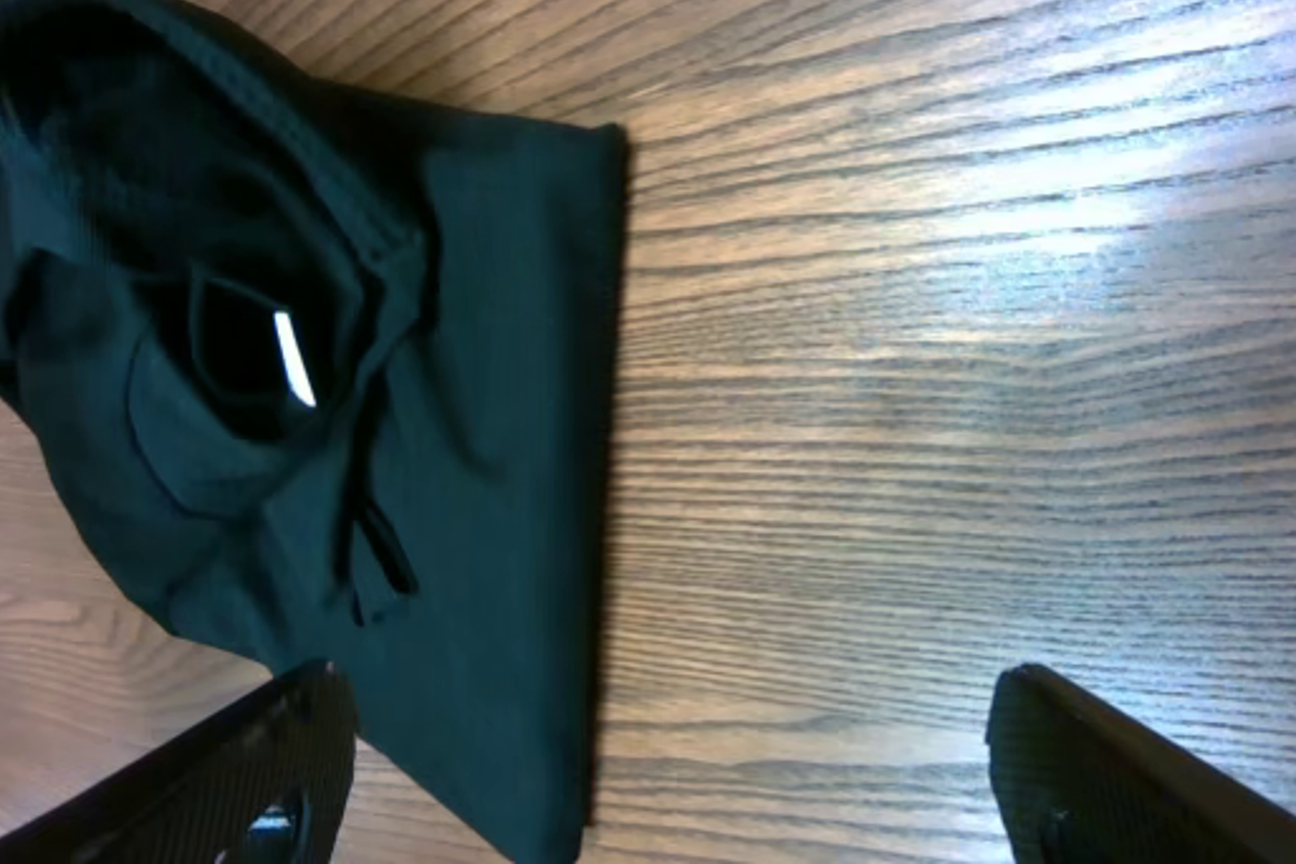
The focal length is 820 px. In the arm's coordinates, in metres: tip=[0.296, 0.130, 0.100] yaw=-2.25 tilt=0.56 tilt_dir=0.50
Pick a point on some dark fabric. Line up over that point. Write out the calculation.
Dark fabric: at (365, 531)
Spot straight below the gripper: (912, 465)
Error right in the picture: about -0.165 m
Error up in the picture: about -0.044 m
Picture right, in the arm's axes = (cos(yaw), sin(yaw)) = (cos(-2.25), sin(-2.25)) = (-0.628, -0.778)
Picture up, in the arm's axes = (-sin(yaw), cos(yaw)) = (0.778, -0.628)
Move = error right * picture right + error up * picture up = -0.165 * (-0.628, -0.778) + (-0.044) * (0.778, -0.628) = (0.069, 0.156) m
Goal = tip + move = (0.296, 0.130) + (0.069, 0.156) = (0.365, 0.286) m
Length of the move = sqrt(0.069^2 + 0.156^2) = 0.171 m
Lined up before moving (within 0.02 m)? 0.171 >= 0.02, so no
